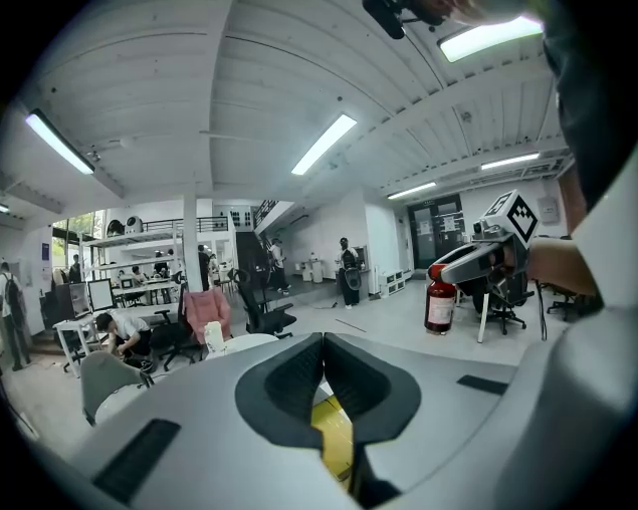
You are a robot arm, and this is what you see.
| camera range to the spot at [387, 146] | 2.08 meters |
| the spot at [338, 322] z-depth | 2.60 meters |
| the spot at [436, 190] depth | 3.71 meters |
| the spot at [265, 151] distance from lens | 2.03 meters |
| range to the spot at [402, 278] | 3.88 meters |
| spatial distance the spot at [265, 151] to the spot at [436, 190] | 4.69 meters |
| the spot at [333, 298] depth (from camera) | 3.94 meters |
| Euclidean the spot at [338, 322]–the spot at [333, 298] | 1.34 meters |
